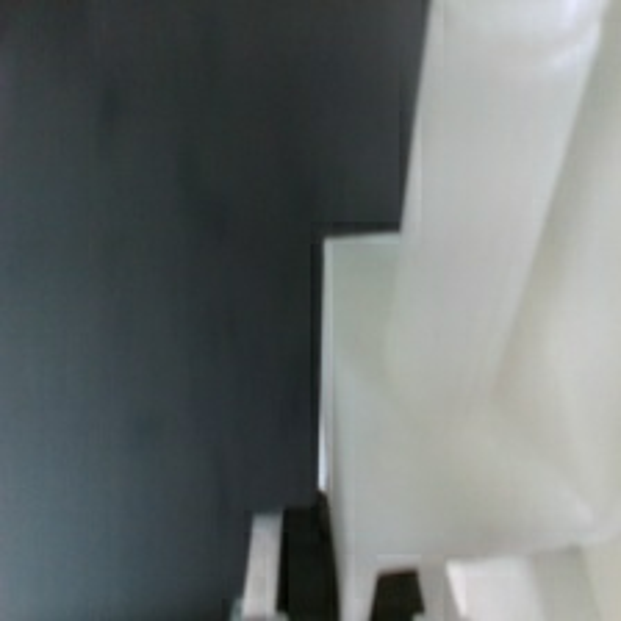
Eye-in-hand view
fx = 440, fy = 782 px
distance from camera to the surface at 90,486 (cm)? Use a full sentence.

In camera coordinates, the surface at 90,486 has a depth of 17.5 cm.

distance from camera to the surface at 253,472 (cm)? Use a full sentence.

In camera coordinates, the surface at 253,472 has a depth of 17.9 cm.

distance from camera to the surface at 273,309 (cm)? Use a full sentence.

In camera coordinates, the surface at 273,309 has a depth of 17.2 cm.

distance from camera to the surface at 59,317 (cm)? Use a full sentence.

In camera coordinates, the surface at 59,317 has a depth of 16.7 cm.

